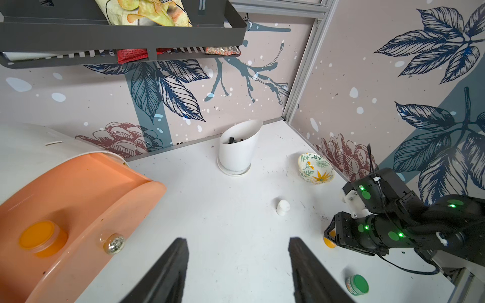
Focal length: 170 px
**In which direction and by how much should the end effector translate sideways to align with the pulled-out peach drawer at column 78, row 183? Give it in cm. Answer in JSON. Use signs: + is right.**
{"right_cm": -27.2}

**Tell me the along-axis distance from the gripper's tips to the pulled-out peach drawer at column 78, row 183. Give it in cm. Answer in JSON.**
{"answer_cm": 16.9}

